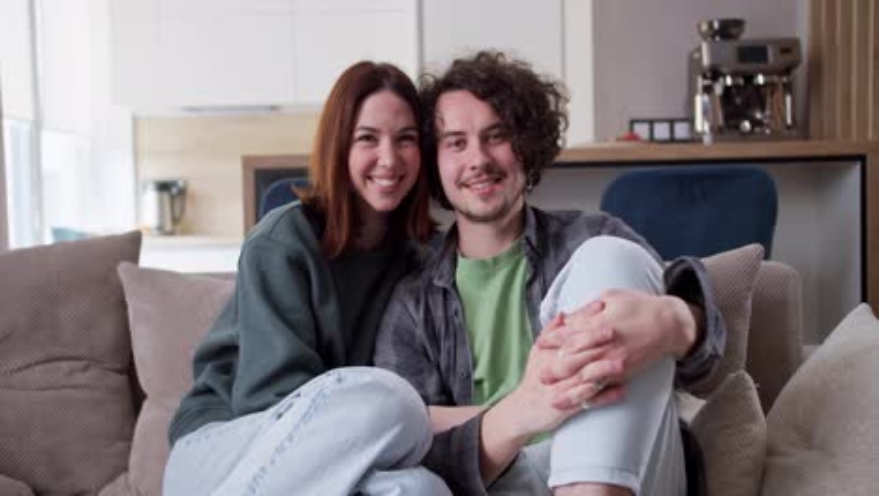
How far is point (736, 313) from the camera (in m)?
1.73
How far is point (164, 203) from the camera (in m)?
5.72
